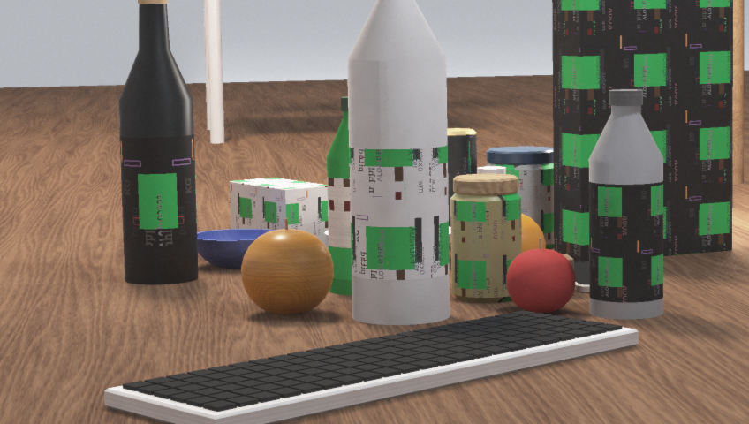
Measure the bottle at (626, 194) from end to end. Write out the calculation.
Actual span: about 20.2 cm
Opposite edges: (626, 89), (626, 318)
Span in pixels = 318 - 89 = 229 px
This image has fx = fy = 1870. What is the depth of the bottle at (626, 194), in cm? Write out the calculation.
Depth = focal length * actual span / span in pixels = 1870 * 20.2 / 229 = 165.0 cm
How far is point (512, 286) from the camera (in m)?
1.68
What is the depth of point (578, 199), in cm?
199.3
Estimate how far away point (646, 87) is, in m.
2.01
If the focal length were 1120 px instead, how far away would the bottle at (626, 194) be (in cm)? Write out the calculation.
Depth = focal length * actual span / span in pixels = 1120 * 20.2 / 229 = 98.8 cm
